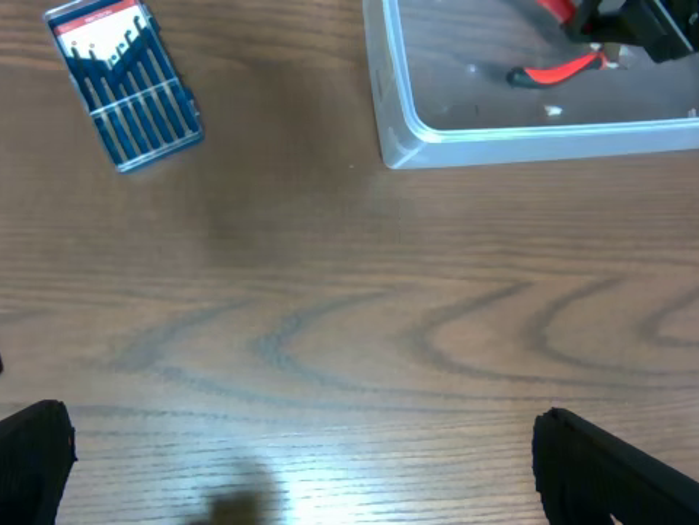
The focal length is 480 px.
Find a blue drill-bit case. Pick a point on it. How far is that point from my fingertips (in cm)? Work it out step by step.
Where the fingertips would meet: at (300, 430), depth ≈ 9.5 cm
Blue drill-bit case: at (137, 99), depth ≈ 34.6 cm
Ahead = object depth - fingertip depth = 34.6 - 9.5 = 25.1 cm
Right of the fingertips ≈ -12.2 cm
Down from the fingertips ≈ -15.3 cm
Straight-line distance = √(ahead² + right² + down²) = √(25.1² + (-12.2)² + (-15.3)²) = 31.8 cm
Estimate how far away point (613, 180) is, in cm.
39.2
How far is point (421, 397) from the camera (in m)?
0.35
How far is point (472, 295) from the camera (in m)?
0.37
